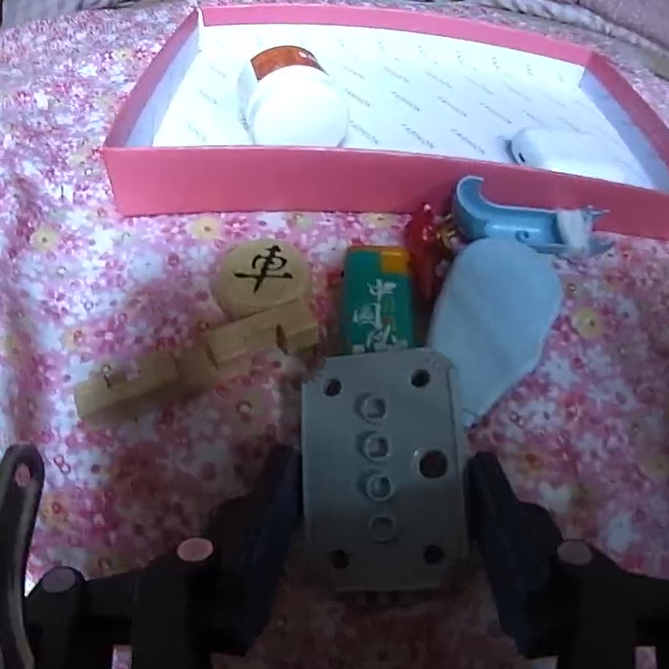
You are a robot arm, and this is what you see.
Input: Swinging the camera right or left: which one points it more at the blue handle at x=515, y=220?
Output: right
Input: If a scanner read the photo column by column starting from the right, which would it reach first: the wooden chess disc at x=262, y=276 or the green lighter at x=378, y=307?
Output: the green lighter
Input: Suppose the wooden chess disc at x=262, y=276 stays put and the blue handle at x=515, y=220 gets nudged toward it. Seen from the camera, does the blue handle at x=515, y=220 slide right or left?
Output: left
